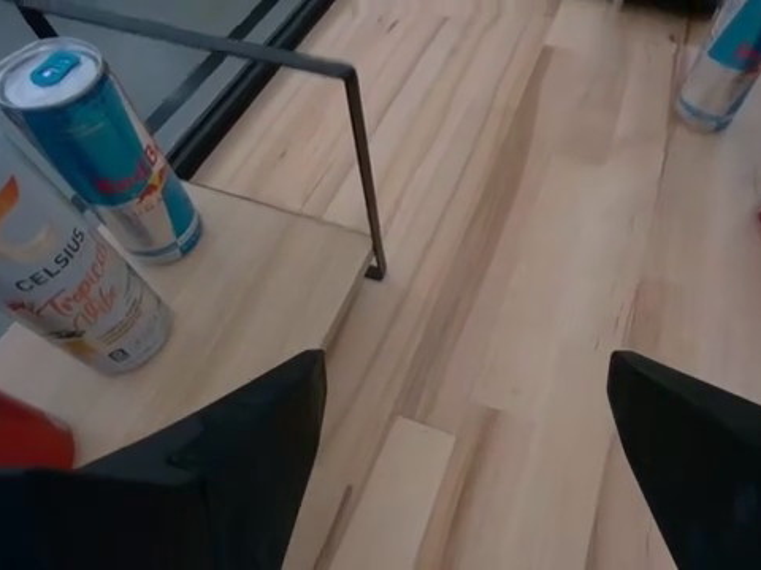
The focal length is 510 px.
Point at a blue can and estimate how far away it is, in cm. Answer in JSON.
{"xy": [753, 22], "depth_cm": 38.5}
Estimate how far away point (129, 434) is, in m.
0.290
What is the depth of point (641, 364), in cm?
9.8
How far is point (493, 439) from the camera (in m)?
0.330
